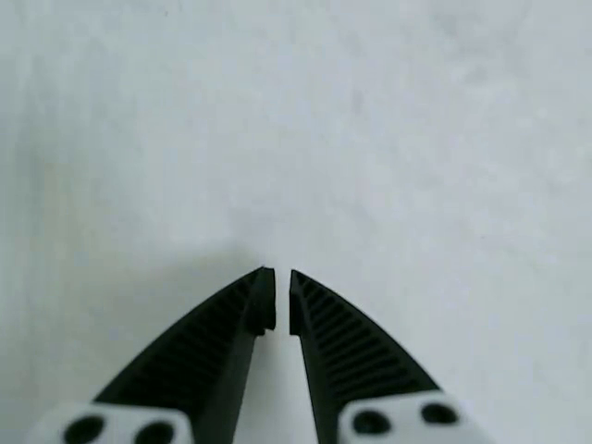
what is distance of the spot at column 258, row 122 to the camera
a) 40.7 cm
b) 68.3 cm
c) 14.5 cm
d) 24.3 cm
c

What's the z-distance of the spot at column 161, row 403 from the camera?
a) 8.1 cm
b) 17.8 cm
a

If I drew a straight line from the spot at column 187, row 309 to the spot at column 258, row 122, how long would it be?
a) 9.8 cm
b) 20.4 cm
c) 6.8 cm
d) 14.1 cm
c

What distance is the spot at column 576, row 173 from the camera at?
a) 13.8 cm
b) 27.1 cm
a

